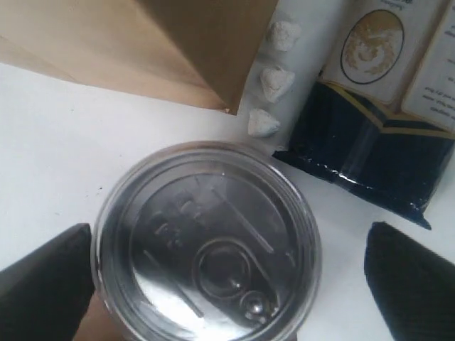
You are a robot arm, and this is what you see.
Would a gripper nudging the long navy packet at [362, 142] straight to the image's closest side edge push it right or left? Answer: Right.
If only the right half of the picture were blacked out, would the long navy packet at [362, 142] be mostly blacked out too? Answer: Yes.
